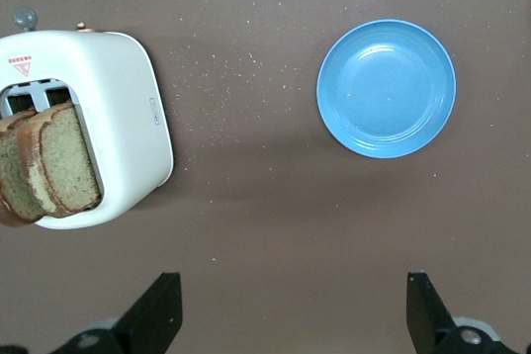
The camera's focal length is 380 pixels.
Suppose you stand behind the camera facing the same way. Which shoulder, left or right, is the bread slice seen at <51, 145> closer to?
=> left
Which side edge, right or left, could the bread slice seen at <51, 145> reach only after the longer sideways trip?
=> right
